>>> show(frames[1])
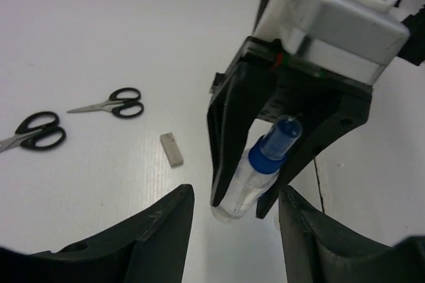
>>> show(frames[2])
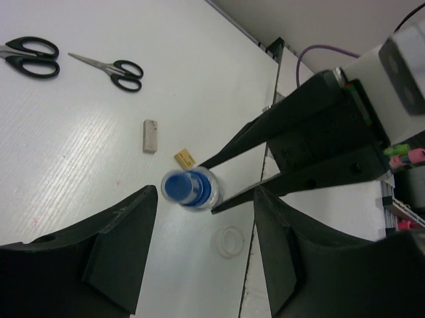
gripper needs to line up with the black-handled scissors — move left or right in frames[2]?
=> left
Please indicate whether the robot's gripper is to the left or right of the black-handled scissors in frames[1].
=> right
